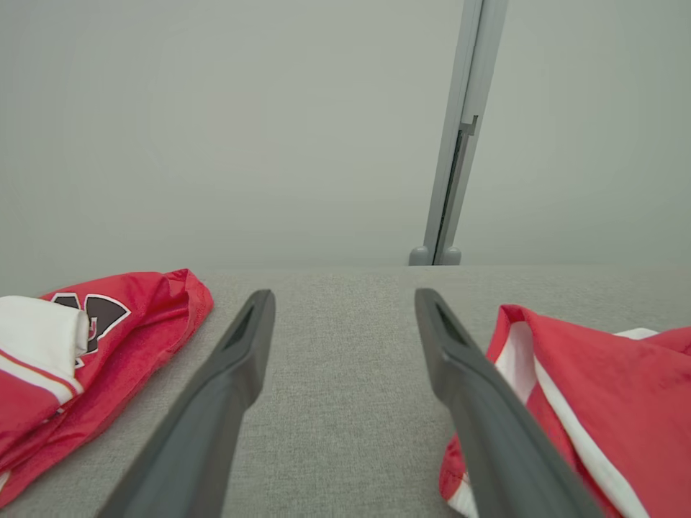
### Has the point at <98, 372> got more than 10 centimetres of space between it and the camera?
Yes

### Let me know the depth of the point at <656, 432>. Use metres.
About 0.171 metres

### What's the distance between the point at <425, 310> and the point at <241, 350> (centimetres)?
About 4.9 centimetres

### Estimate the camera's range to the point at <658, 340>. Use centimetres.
About 23.3 centimetres

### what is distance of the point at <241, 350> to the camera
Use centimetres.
About 8.0 centimetres

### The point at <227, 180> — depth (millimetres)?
About 662 millimetres

